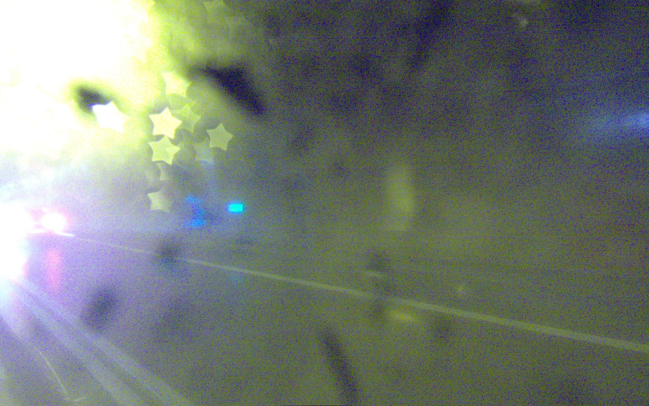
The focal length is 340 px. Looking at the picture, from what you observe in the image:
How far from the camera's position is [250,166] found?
1423 cm

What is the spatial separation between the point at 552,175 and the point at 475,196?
1644 mm

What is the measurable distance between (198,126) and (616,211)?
14.0 meters

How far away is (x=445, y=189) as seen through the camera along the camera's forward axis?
8905mm

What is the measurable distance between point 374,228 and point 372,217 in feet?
1.05

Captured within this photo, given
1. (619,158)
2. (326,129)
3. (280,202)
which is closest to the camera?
(619,158)

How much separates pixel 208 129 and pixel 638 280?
14.5m

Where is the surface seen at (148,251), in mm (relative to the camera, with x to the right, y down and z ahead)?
(-5758, 1633, 11345)

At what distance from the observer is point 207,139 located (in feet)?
51.5

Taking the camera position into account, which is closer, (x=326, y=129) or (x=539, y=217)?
(x=539, y=217)

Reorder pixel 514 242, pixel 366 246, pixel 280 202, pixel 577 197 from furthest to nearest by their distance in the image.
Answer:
pixel 280 202 → pixel 366 246 → pixel 514 242 → pixel 577 197

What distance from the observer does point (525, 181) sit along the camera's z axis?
25.2ft

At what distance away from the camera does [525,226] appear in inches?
301

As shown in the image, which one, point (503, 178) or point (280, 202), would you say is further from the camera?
point (280, 202)

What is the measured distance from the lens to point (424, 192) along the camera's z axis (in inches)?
365

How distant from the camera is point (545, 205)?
7425mm

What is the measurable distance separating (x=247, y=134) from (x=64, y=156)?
51.7 ft

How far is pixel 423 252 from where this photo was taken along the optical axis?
9.04m

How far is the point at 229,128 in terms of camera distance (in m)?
14.1

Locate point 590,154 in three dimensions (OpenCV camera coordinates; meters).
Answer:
(5.55, -0.94, 6.90)

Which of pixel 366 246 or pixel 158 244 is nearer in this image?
pixel 366 246

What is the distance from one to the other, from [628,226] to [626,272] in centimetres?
88

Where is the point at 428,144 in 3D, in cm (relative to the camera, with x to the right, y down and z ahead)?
(294, -151, 912)
